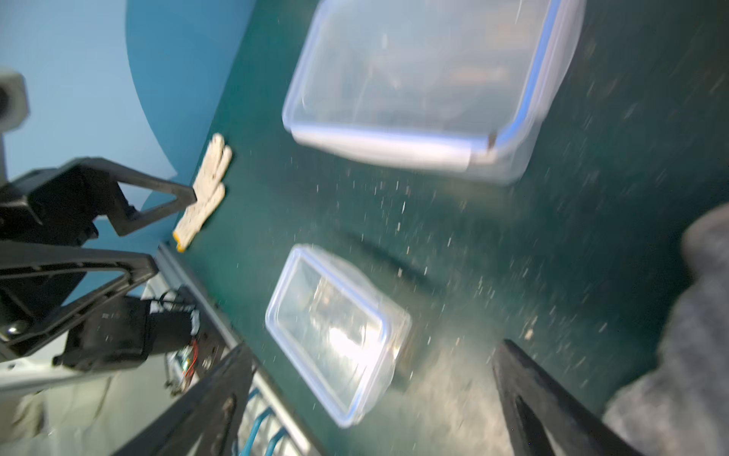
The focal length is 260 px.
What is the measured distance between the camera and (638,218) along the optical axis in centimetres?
16.6

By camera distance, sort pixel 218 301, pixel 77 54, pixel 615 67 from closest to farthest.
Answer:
pixel 615 67 → pixel 218 301 → pixel 77 54

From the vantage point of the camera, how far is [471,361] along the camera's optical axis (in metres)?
0.20

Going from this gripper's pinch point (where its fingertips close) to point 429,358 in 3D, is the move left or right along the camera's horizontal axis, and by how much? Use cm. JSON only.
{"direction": "right", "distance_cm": 5.4}

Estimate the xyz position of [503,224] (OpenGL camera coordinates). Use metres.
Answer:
(0.113, -0.006, -0.210)

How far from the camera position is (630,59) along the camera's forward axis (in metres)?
0.19

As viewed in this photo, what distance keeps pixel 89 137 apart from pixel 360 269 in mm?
632

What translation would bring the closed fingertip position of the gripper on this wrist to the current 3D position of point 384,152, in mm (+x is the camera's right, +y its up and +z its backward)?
(14, 95, -97)

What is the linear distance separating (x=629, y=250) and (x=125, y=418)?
868mm

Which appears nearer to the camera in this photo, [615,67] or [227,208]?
[615,67]

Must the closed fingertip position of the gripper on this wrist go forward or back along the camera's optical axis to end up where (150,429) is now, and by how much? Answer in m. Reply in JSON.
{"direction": "back", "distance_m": 0.035}

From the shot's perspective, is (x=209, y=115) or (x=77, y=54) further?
(x=209, y=115)

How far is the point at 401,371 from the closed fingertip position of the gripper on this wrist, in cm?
16.0

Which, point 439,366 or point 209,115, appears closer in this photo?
point 439,366

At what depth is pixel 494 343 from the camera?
19.5cm

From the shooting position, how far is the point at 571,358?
0.554 ft

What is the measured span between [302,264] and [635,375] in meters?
0.26

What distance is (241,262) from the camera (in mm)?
417

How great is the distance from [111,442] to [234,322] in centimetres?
49.9

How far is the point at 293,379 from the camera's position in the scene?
299 millimetres

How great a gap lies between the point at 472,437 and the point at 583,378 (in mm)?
86

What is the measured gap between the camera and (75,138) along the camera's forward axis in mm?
501

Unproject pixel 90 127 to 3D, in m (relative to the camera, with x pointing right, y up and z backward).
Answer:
(-0.552, 0.165, -0.510)

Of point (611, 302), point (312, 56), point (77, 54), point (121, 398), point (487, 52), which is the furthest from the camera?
point (121, 398)

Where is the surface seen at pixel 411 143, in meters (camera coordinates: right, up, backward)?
(0.032, 0.047, -0.176)

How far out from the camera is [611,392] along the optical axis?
15.5 cm

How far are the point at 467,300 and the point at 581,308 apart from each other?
73 mm
